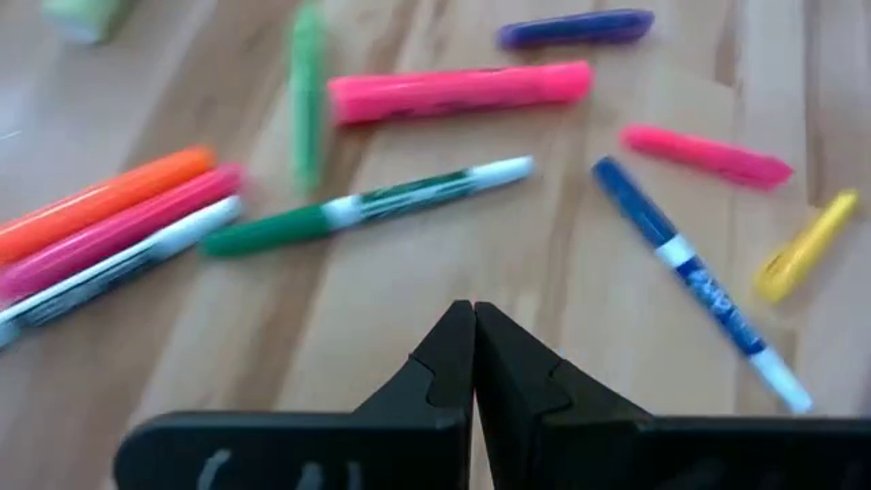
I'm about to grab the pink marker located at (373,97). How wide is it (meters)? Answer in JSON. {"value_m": 0.017}
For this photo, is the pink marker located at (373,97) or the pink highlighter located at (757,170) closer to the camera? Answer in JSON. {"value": "pink marker"}
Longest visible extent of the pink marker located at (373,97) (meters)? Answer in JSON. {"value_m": 0.121}
